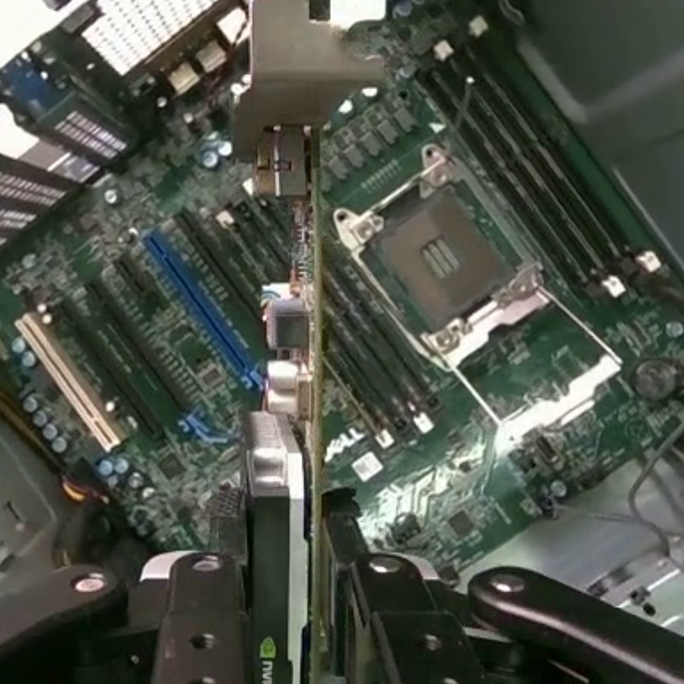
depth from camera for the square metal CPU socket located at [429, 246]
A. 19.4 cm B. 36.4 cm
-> B.
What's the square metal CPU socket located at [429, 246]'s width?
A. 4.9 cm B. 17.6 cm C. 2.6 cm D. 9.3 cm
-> A.
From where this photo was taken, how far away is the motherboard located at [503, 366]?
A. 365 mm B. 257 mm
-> A.
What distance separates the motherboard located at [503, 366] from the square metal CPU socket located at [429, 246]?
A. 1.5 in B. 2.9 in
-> B.
